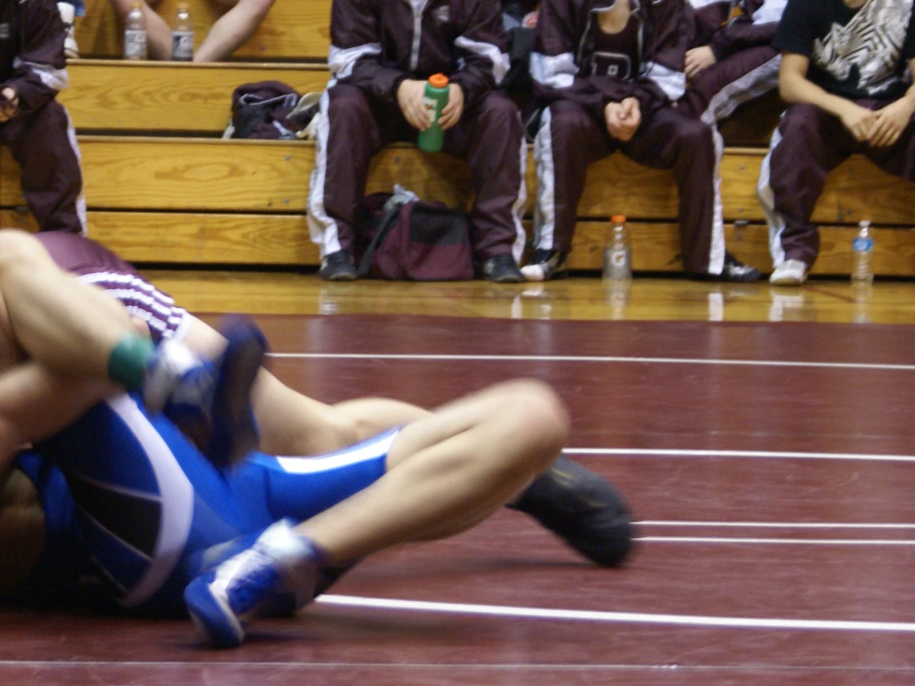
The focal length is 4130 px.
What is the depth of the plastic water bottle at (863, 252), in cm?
1551.6
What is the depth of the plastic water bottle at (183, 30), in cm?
1673.4
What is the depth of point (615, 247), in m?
15.383
